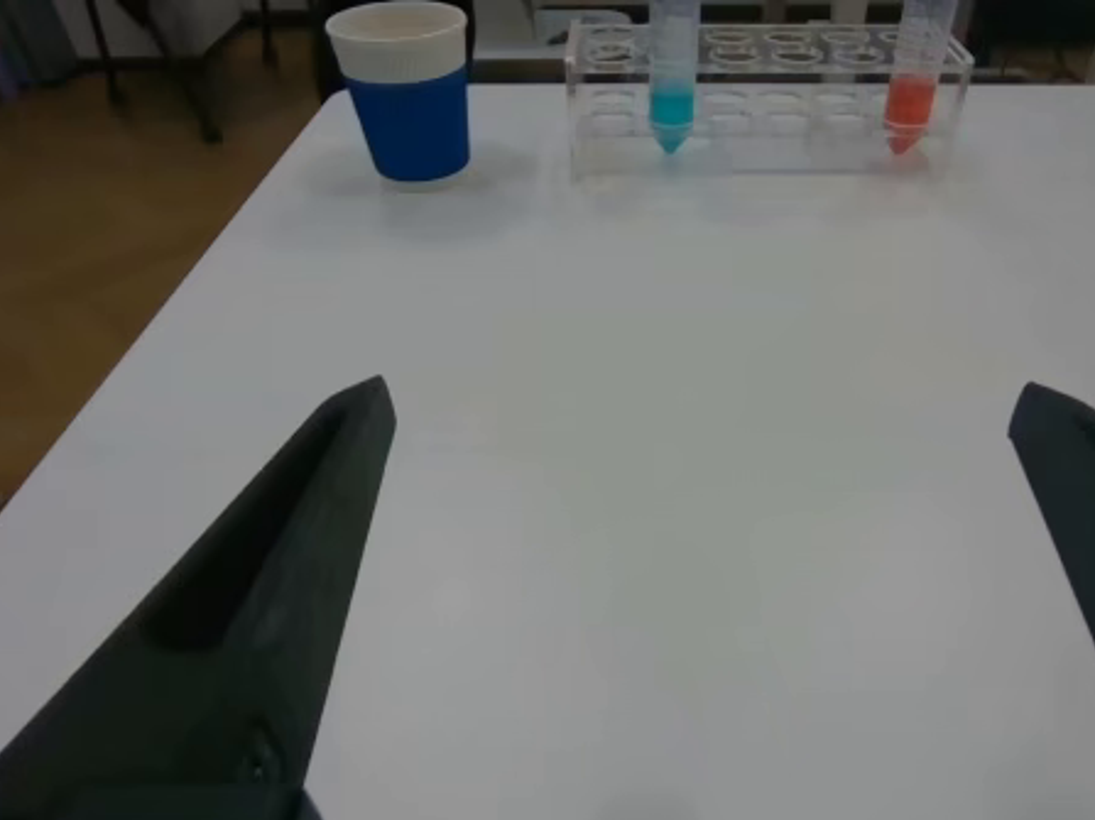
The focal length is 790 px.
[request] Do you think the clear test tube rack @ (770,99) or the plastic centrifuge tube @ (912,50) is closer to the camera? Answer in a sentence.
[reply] The closer one is the plastic centrifuge tube.
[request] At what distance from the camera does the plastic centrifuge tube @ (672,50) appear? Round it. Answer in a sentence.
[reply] It's roughly 45 cm from the lens.
